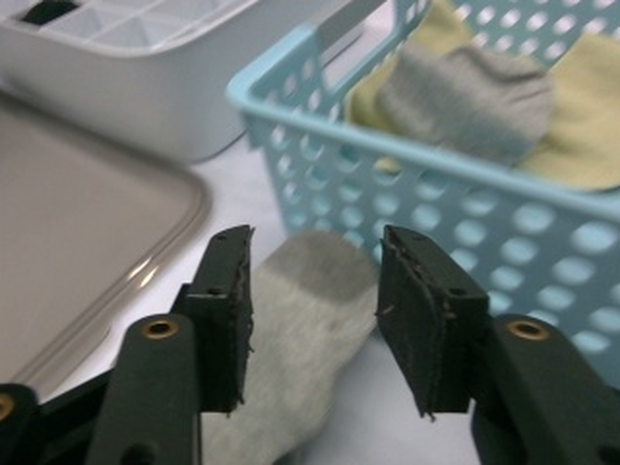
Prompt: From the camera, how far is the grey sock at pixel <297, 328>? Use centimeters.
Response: Approx. 17.4 cm

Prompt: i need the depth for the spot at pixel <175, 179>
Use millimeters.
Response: Approx. 255 mm

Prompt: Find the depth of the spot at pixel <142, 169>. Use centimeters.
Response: Approx. 26.5 cm

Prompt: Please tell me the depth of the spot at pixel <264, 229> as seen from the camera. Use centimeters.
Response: Approx. 22.4 cm

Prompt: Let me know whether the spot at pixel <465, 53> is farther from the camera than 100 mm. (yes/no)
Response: Yes

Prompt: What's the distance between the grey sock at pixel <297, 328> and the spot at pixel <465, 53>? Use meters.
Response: Approx. 0.184 m

